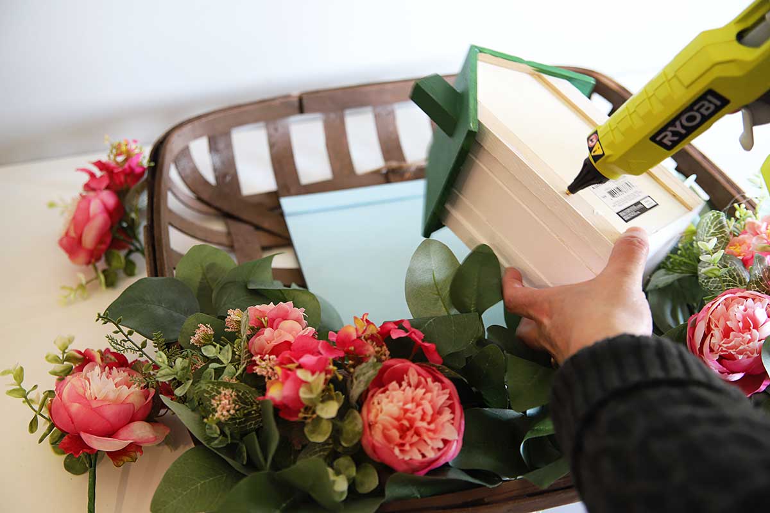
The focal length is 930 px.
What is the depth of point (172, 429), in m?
0.65
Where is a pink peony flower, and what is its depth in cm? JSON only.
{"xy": [104, 412], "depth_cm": 58.2}
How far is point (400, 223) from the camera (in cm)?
85.4
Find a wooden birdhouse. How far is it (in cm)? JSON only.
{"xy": [534, 170], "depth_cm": 63.7}
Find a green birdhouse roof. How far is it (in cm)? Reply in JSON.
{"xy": [462, 123], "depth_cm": 67.3}
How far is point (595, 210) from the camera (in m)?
0.63
